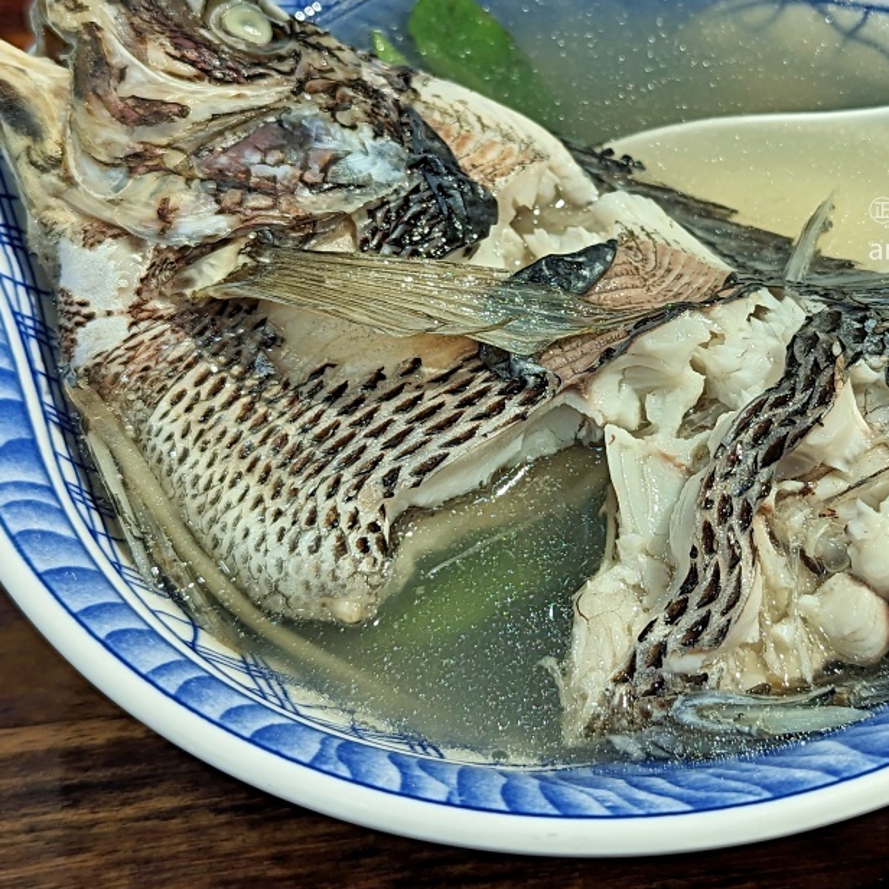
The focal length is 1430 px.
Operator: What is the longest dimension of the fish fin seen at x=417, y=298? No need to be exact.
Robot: About 6 cm
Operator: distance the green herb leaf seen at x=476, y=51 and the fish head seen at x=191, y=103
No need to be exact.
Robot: About 8 cm
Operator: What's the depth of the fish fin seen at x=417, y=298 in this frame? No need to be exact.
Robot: About 20 cm
